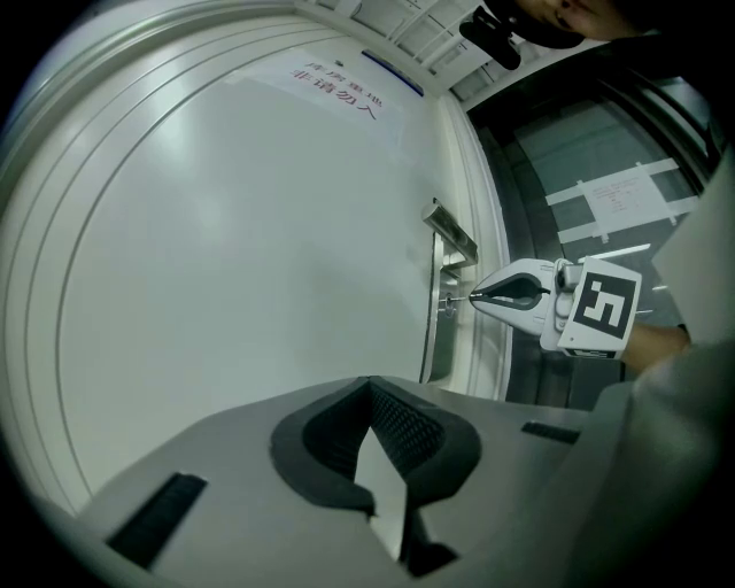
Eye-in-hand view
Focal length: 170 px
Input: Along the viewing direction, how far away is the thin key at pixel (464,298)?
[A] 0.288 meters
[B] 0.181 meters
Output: A
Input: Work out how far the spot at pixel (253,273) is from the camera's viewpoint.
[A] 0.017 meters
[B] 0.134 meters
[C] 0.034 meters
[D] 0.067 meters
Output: B
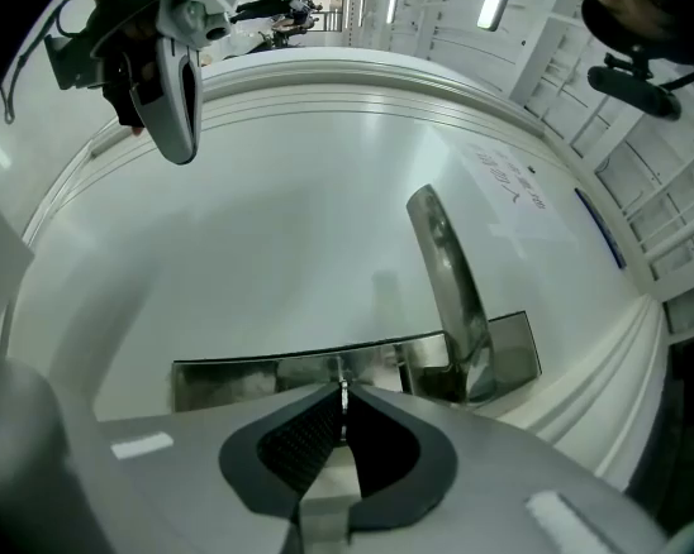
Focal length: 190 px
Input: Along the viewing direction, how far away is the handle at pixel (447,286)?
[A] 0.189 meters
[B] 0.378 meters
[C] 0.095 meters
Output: C
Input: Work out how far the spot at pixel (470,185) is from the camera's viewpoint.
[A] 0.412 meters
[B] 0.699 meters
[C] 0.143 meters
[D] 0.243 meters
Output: D
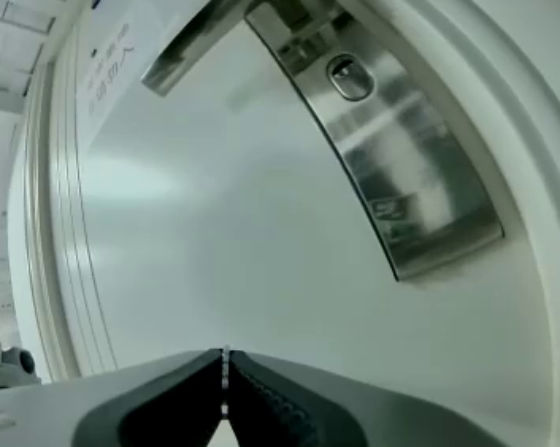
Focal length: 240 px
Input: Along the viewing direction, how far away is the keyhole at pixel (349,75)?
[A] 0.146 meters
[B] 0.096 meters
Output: A
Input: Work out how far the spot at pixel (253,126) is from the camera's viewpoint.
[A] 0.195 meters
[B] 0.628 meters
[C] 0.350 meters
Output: A
